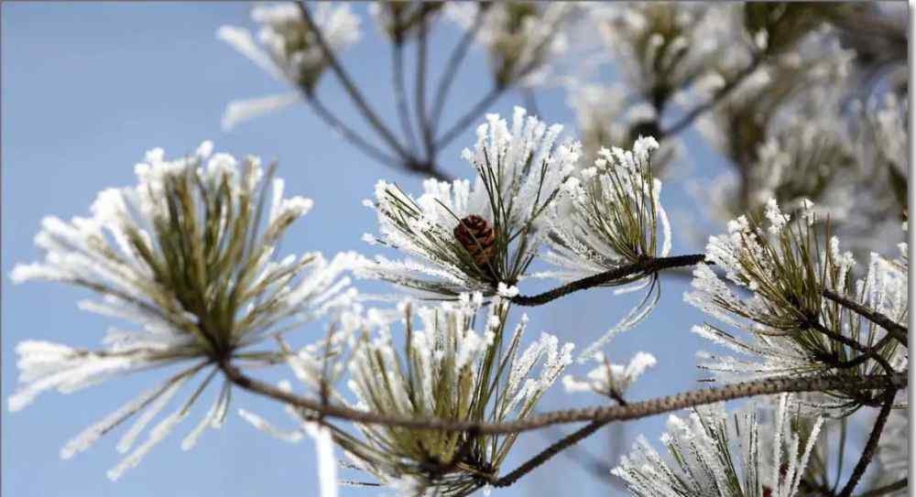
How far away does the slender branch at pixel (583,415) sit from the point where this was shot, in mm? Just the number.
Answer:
675
